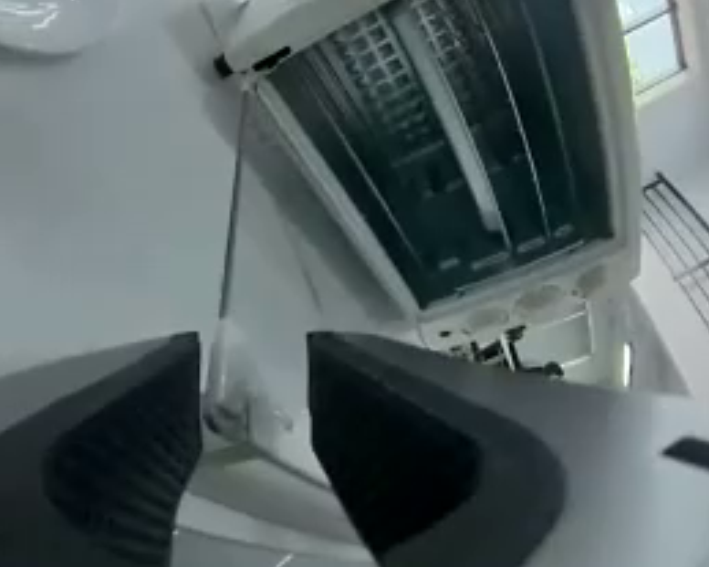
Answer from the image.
* **estimated depth of the spot at [578, 184]:** 353 mm
* **estimated depth of the spot at [176, 179]:** 187 mm
* **estimated depth of the spot at [576, 53]:** 247 mm
* **estimated depth of the spot at [305, 15]:** 211 mm
* **estimated depth of the spot at [45, 56]:** 115 mm
* **estimated depth of the spot at [17, 1]:** 97 mm
* **the spot at [171, 20] z-depth:** 214 mm
* **d(the spot at [305, 15], the spot at [17, 1]):** 164 mm
